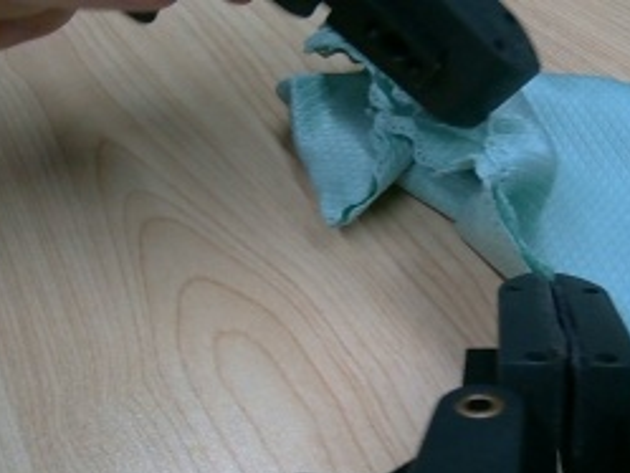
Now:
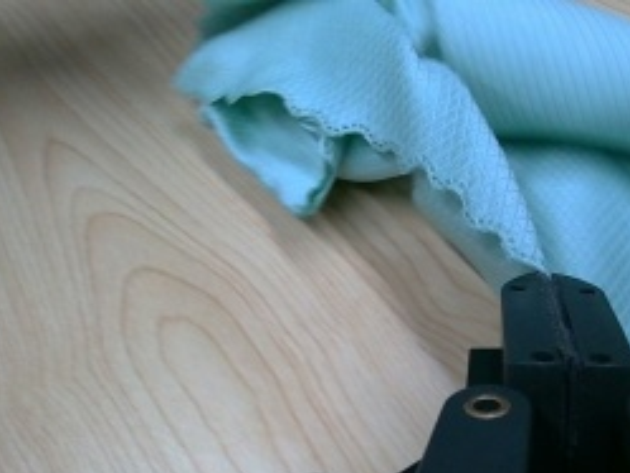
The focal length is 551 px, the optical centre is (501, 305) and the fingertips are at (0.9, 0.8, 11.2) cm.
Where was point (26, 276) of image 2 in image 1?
[80, 283]
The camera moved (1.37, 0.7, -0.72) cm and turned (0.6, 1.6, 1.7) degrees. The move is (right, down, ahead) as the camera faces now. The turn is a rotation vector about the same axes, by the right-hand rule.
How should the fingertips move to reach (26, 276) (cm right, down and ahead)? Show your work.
In image 1: (80, 283)
Lens distortion: small
Without the rotation = (80, 283) rotated by (-0.6, -1.6, -1.7) degrees = (55, 301)
Parallax in x = 55 - 26 = 29 px
Pixels from centre = 55 - 501 = -446 px
Depth = (focal length * move right - pixels from centre * move ahead) / parallax = (551 * 1.37 - (-446) * (-0.72)) / 29 = (754.87 - 321.12) / 29 = 433.75 / 29 = 15.0 cm
Right of the camera ~ -13.1 cm
Down from the camera ~ -0.8 cm
Offset = (right, down, depth) - fingertips = (-13.1, -0.8, 15.0) - (0.9, 0.8, 11.2) = (-14.0, -1.6, 3.8) cm
Between the fingers? no
